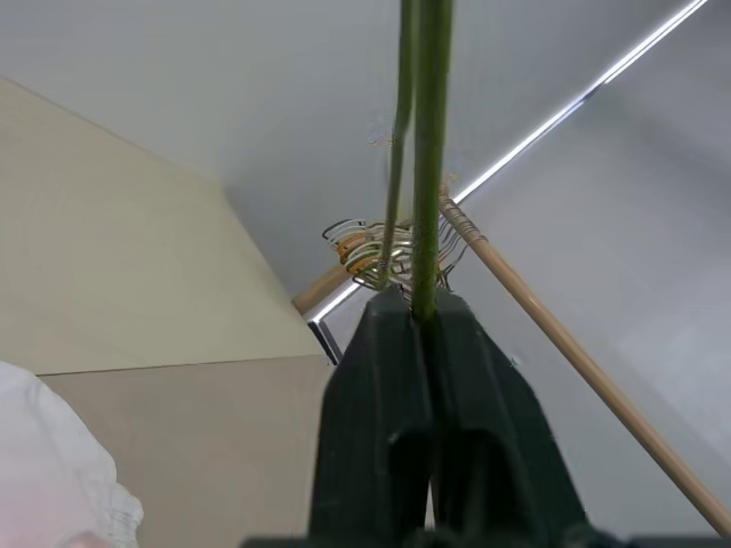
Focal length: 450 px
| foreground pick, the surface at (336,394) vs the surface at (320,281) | the surface at (336,394) |
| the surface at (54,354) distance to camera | 30.0 centimetres |
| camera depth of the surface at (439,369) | 6.9 centimetres |
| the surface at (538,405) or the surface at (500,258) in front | the surface at (538,405) |
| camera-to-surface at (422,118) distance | 6.5 centimetres |
